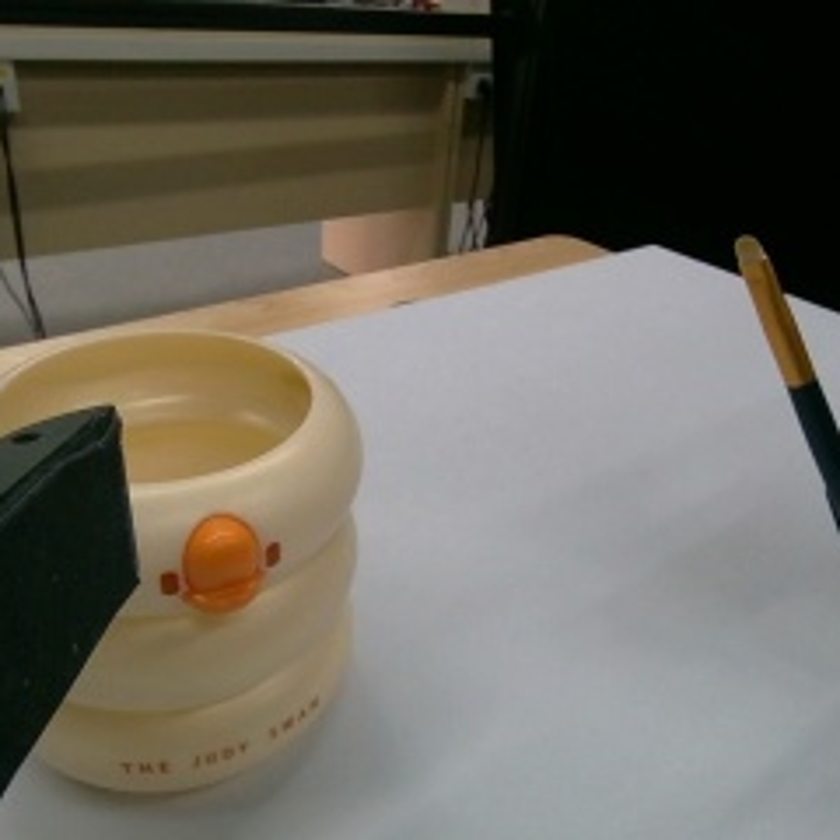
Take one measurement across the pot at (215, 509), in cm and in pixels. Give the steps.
Physical size ≈ 12.6 cm
Edges: (108, 336), (262, 761)
Size in pixels = √((262 − 108)² + (761 − 336)²) = 452 px
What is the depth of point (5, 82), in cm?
128.4
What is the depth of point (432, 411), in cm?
39.2
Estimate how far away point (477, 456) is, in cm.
35.9
